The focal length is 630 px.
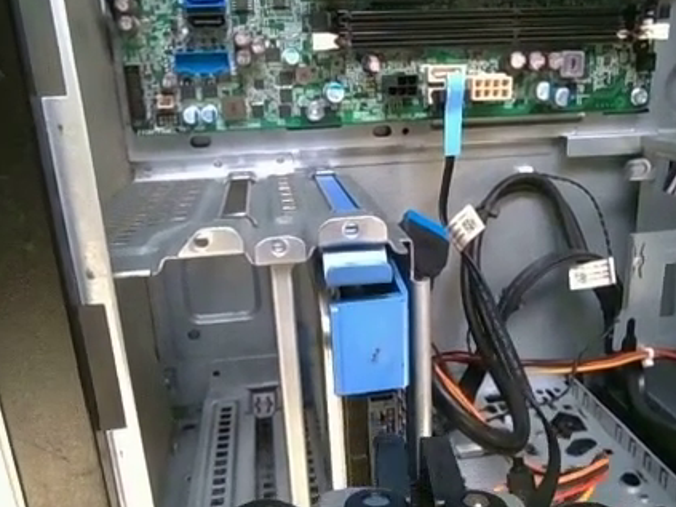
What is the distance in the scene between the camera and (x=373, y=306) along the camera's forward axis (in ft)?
0.54

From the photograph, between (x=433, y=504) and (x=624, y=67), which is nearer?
(x=433, y=504)

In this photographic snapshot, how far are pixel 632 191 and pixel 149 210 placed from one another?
9.73 inches

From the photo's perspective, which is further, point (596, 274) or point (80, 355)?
point (596, 274)

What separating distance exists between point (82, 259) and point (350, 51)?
0.584 feet

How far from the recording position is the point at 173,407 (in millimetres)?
322

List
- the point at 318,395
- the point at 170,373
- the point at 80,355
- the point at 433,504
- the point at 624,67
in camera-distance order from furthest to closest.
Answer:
1. the point at 170,373
2. the point at 624,67
3. the point at 318,395
4. the point at 80,355
5. the point at 433,504

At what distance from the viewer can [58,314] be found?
0.451 feet

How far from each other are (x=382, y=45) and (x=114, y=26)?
0.368 ft

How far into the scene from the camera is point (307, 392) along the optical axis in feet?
0.61

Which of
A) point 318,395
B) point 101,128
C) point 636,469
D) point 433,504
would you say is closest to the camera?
point 433,504

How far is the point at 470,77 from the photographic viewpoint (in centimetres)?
28.1

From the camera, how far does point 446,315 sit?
33.5 centimetres

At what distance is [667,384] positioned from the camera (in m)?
0.30

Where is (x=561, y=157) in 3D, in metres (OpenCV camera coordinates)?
(0.115, -0.049, 0.321)

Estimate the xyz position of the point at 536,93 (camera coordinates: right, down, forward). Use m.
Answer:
(0.092, -0.074, 0.291)

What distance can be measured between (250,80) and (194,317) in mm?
119

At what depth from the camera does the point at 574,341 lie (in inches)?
13.81

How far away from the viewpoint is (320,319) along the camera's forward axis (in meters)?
0.17

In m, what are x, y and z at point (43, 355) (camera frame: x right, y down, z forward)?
(-0.064, 0.022, 0.140)

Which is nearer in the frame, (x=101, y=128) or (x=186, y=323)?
(x=101, y=128)

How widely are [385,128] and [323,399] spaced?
160mm

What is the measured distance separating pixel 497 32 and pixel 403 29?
43 mm
